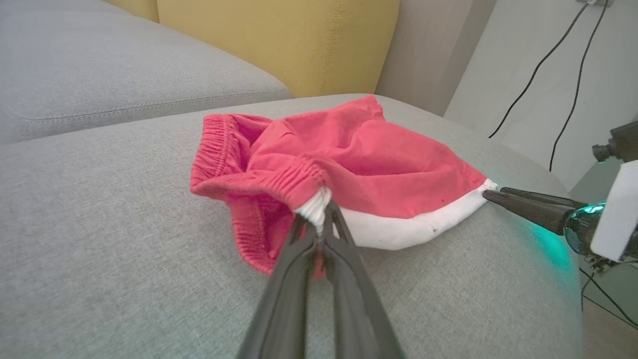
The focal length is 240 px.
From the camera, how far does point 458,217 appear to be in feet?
0.744

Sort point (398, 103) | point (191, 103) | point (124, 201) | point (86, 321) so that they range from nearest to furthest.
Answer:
1. point (86, 321)
2. point (124, 201)
3. point (191, 103)
4. point (398, 103)

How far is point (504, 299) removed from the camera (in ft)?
0.589

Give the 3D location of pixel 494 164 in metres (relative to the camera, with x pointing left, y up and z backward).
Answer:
(-0.276, 0.041, -0.378)

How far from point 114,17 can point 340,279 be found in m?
1.342

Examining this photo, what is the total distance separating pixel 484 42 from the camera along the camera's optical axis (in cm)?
81.5

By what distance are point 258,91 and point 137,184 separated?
448 millimetres

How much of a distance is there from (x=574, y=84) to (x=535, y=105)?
11.1 centimetres

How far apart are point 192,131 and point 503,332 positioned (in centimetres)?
32.8

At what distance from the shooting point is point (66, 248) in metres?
0.132

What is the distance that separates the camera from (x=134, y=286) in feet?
0.407

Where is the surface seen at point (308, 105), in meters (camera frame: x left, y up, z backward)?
(0.020, 0.148, -0.423)

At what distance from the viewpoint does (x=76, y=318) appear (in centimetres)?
10.7

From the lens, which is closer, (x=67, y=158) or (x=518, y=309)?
(x=518, y=309)

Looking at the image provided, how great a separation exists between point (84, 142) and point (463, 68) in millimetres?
1044

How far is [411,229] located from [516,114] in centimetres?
96.1

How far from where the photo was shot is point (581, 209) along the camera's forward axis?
206mm

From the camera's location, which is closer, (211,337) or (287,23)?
(211,337)

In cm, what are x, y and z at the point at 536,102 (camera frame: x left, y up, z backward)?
(-72.1, 29.4, -78.1)

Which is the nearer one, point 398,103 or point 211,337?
point 211,337

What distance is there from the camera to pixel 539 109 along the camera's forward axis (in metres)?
0.782

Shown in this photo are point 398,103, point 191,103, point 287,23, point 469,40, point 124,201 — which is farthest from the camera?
point 469,40

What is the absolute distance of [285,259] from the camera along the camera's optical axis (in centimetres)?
7.3
